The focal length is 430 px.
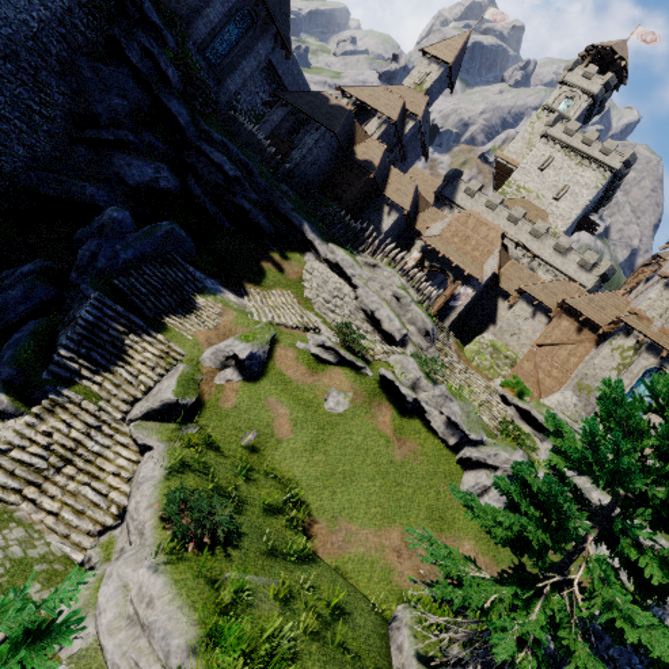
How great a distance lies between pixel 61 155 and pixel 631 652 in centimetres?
2944

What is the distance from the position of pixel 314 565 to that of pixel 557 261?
43.4 metres

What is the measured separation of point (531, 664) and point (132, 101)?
88.8 ft

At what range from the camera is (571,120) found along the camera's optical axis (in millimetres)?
51955

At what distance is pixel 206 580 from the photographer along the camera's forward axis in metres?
9.65

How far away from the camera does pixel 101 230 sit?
2048cm

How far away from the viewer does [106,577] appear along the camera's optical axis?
9.79 metres

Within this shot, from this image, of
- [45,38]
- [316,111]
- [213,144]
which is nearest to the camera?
[45,38]

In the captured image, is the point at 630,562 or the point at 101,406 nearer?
the point at 630,562

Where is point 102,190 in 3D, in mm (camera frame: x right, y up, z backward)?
(-11700, 7342, -22418)

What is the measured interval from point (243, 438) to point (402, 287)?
1525cm

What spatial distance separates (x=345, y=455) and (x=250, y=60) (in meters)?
24.7

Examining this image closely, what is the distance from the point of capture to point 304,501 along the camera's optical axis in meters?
15.2

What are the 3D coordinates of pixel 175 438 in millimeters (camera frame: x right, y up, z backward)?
(-5120, -3364, -14611)

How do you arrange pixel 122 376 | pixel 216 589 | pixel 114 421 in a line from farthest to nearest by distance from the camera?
pixel 122 376, pixel 114 421, pixel 216 589

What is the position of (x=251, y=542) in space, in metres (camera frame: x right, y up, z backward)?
(-2.12, -5.38, -11.70)

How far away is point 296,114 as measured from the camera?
33894 millimetres

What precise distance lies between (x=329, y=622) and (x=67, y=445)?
29.3ft

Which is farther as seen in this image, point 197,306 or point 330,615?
point 197,306

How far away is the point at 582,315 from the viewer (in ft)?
91.2

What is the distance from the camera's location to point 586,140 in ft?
168

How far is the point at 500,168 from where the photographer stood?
57501 mm

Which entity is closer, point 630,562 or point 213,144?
point 630,562
